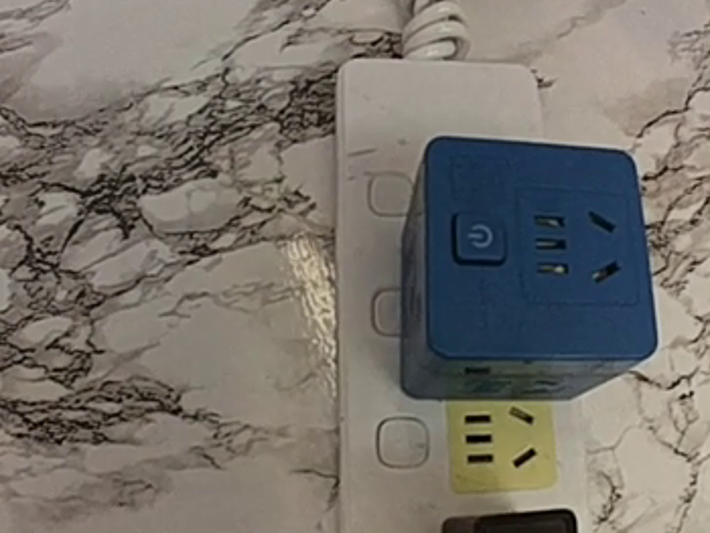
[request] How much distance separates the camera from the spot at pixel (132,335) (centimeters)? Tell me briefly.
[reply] Measured from the camera, the spot at pixel (132,335) is 24.3 centimeters away.
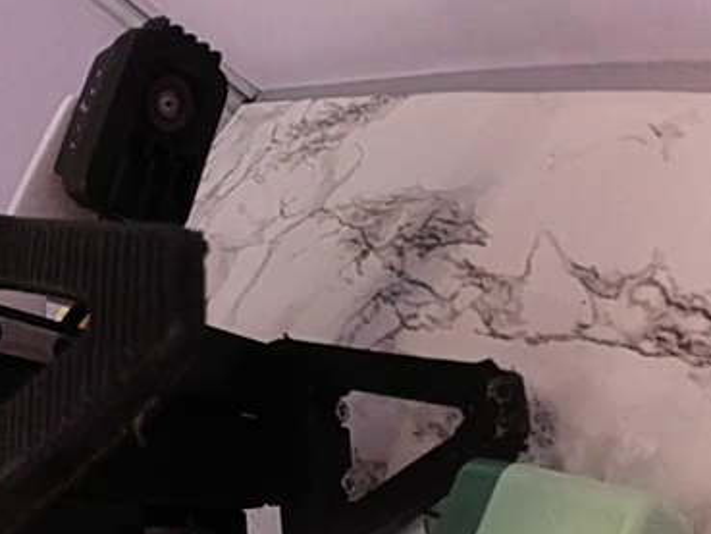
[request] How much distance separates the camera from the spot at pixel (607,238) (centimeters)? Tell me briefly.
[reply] Measured from the camera, the spot at pixel (607,238) is 17.3 centimeters away.
